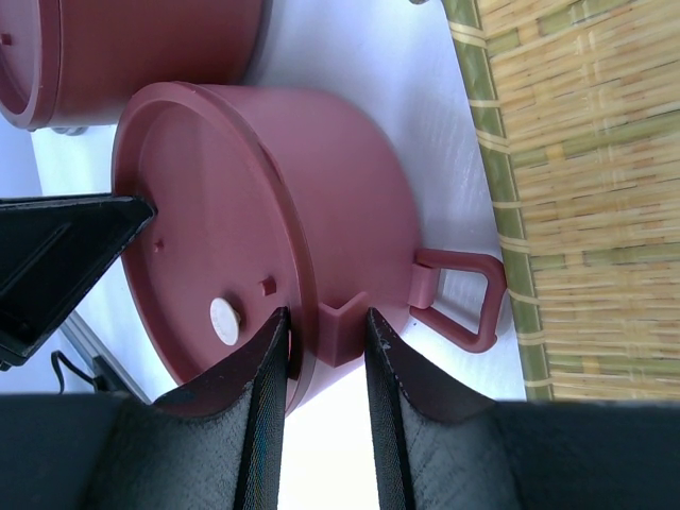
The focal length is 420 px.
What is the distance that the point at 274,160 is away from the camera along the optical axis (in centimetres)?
13.0

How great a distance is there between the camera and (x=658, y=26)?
4.08 inches

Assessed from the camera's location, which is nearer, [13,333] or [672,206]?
[672,206]

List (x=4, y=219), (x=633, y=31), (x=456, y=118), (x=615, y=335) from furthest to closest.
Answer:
(x=4, y=219)
(x=456, y=118)
(x=615, y=335)
(x=633, y=31)

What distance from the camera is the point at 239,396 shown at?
0.07 m

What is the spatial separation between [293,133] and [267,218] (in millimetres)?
31

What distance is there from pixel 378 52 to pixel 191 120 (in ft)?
0.26

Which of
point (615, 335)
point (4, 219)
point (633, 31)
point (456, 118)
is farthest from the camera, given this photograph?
point (4, 219)

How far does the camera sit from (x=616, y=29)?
109 millimetres

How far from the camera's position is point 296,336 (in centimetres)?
12.9

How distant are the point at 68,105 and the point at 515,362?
20.6 cm

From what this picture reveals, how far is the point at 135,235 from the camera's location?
20.1 cm

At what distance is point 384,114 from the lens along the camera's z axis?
16.8cm

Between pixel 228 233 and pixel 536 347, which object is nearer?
pixel 536 347

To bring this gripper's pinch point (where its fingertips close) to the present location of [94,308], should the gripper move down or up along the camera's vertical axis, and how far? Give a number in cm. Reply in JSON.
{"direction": "down", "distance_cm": 4.5}

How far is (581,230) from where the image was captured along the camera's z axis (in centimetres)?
12.7

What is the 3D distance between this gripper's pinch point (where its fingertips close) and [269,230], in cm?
3.7

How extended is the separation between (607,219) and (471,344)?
61 millimetres

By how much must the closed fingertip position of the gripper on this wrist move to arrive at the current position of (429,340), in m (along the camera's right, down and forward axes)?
(0.043, 0.016, 0.032)

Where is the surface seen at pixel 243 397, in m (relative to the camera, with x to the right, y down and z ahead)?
(-0.017, 0.025, 0.075)

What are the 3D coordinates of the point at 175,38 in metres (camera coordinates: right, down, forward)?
(-0.067, -0.090, 0.170)

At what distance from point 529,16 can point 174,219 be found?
0.16m

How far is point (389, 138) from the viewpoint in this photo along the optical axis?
170 millimetres

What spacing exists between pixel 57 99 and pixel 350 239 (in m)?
0.13

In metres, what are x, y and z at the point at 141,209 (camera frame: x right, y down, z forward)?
(-0.095, -0.023, 0.199)

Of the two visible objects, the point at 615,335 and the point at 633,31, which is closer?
the point at 633,31

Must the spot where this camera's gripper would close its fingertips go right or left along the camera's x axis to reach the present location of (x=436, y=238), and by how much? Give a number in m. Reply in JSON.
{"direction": "right", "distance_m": 0.042}
